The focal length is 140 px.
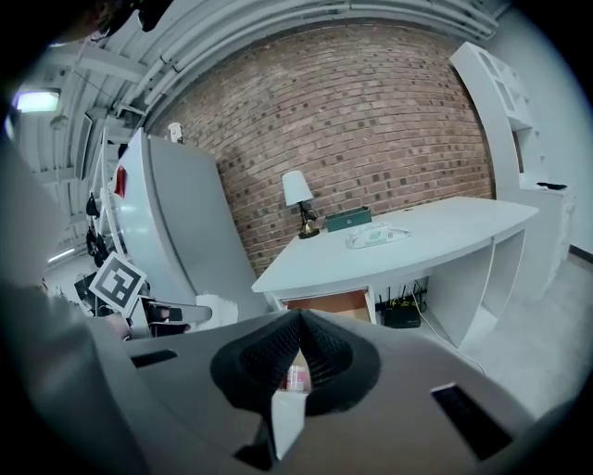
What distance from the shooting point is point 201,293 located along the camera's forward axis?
589 millimetres

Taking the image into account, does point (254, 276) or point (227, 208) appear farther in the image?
point (254, 276)

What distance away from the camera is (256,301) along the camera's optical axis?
3.291 feet

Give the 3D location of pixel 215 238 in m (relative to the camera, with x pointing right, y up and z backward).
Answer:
(-0.489, -0.011, -0.780)

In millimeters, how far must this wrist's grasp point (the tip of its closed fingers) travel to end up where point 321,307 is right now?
456

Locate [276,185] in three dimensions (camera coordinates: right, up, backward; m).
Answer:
(-0.136, 0.363, -0.938)

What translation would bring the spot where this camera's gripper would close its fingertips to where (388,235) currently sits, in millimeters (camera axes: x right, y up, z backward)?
(308, 59, -300)

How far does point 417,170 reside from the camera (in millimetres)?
723

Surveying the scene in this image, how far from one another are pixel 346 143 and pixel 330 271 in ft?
2.766

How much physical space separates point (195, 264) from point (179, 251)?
0.108m

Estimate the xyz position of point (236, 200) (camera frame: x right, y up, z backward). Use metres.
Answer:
(-0.462, 0.282, -1.023)

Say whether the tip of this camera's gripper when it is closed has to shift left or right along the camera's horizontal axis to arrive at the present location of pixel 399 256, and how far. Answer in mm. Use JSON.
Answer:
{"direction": "right", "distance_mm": 290}

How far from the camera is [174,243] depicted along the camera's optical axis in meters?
0.516

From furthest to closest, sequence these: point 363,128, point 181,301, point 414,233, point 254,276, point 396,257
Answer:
1. point 254,276
2. point 363,128
3. point 181,301
4. point 414,233
5. point 396,257

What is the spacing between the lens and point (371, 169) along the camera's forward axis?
79.4cm

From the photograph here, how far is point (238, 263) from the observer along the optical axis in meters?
0.938

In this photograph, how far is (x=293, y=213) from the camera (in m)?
0.968

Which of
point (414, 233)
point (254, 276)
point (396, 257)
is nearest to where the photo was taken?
point (396, 257)

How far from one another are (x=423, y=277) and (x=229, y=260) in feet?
4.512

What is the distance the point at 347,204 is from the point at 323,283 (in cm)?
68.5

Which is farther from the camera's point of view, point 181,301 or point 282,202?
point 282,202

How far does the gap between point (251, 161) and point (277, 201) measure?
0.359m

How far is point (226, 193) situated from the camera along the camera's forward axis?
102.4cm

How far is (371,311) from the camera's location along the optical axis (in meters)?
0.382

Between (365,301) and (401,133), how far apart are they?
3.513 ft

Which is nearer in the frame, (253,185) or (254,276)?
(253,185)

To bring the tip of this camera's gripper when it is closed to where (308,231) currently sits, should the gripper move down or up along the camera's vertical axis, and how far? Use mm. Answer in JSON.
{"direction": "up", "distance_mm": 88}
